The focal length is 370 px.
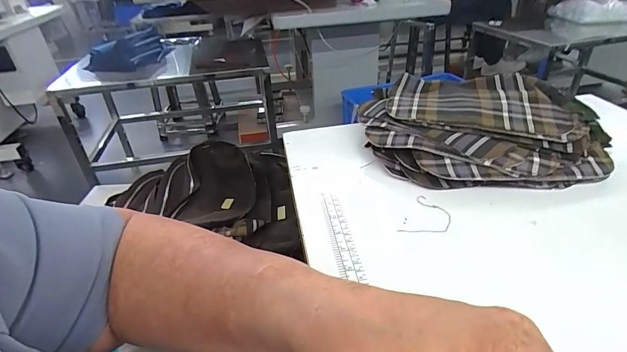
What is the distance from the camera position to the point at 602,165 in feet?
1.40

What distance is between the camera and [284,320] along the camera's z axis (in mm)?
156

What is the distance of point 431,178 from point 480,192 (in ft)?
0.18

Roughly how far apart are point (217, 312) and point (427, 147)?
33.4 centimetres

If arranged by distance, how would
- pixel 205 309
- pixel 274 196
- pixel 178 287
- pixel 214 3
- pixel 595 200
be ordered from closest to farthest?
pixel 205 309 < pixel 178 287 < pixel 595 200 < pixel 274 196 < pixel 214 3

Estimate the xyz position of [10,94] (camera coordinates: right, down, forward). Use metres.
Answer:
(-1.637, -0.439, 1.960)

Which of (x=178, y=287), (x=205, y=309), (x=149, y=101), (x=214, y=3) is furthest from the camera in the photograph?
(x=149, y=101)

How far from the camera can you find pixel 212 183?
725mm

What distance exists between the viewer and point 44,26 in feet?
6.89

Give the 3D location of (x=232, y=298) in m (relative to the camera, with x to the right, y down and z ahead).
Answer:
(-0.041, 0.062, 0.184)

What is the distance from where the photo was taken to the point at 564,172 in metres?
0.41

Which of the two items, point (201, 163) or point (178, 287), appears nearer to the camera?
point (178, 287)

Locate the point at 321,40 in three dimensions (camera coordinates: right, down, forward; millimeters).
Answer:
(38, -639, 1721)

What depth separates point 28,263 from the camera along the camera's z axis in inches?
8.01

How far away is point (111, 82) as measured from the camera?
1.41m

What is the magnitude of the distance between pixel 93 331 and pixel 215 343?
10.9 cm

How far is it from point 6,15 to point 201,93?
117.4cm

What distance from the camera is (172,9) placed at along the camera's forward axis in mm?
2432

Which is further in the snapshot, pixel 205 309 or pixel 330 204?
pixel 330 204

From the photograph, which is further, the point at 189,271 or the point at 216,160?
the point at 216,160

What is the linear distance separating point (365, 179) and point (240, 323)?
314mm

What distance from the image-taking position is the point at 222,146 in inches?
26.83

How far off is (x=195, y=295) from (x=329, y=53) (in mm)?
1767
